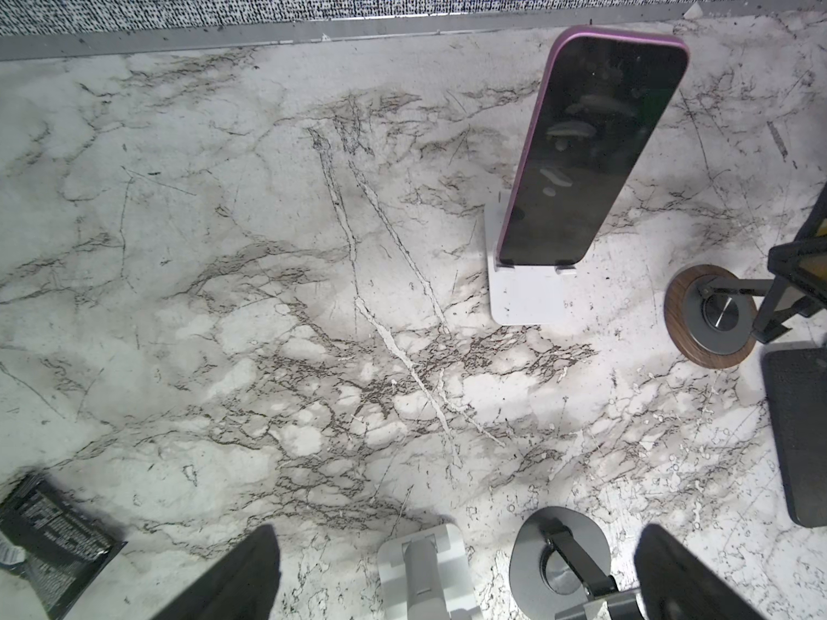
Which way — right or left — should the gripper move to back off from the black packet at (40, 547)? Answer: Right.
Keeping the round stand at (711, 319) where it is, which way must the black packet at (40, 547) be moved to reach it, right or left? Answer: Right.
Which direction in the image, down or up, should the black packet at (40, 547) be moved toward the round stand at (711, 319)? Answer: Up.
